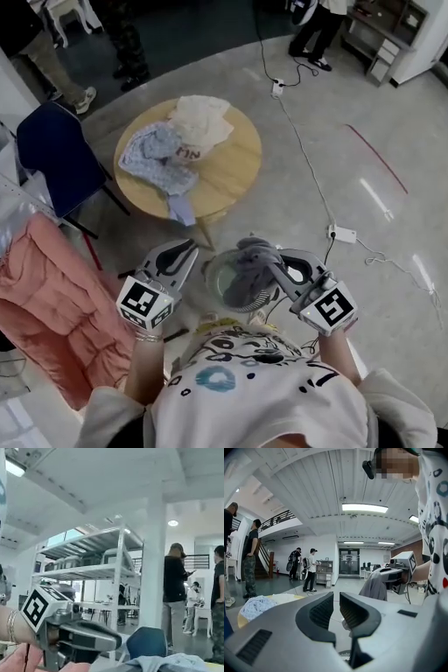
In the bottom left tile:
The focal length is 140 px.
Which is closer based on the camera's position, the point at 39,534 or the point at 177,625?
the point at 177,625

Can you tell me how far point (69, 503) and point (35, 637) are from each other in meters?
2.806

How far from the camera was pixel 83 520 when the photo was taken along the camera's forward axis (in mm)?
3092

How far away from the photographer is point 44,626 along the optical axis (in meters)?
0.234

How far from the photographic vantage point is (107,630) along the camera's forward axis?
0.247 meters

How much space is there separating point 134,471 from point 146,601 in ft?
6.180

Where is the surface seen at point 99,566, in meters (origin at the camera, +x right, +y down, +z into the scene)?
(-0.143, 0.068, 1.569)

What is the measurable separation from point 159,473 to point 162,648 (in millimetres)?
2320

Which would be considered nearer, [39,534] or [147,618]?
[147,618]

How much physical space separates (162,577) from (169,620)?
626 millimetres

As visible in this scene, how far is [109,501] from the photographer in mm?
2669

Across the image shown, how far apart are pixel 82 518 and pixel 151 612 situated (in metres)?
2.416

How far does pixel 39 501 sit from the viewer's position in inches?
116.44

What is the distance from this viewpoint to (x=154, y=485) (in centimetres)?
208.6

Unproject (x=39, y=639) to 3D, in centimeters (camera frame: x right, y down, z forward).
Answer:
(-14.5, 14.0, 23.5)

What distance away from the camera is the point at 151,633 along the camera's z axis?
1.253m

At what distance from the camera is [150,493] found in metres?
2.090

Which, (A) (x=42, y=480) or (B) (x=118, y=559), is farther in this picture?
(A) (x=42, y=480)

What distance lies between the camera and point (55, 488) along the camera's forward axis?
8.041 feet

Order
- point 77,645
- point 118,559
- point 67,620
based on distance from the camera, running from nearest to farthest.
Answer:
point 77,645 < point 67,620 < point 118,559

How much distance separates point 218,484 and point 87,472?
1903 mm

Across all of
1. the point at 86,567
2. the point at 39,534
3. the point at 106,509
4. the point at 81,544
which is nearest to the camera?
the point at 86,567

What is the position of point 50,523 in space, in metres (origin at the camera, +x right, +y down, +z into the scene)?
(-1.630, -0.982, 3.837)
